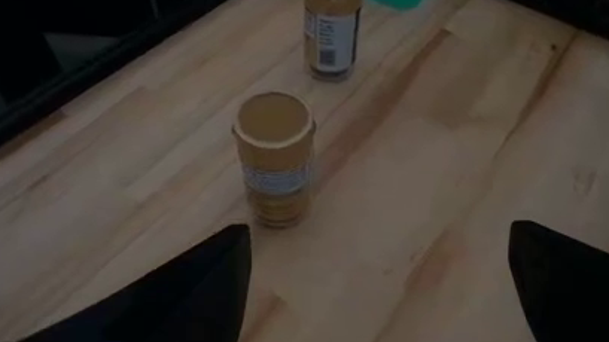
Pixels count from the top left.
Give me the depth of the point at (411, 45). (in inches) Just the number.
22.7
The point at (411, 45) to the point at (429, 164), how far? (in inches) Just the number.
7.2
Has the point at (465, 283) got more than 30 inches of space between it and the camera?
No.
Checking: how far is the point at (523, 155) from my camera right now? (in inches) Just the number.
18.5
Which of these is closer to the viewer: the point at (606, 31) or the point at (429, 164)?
point at (429, 164)
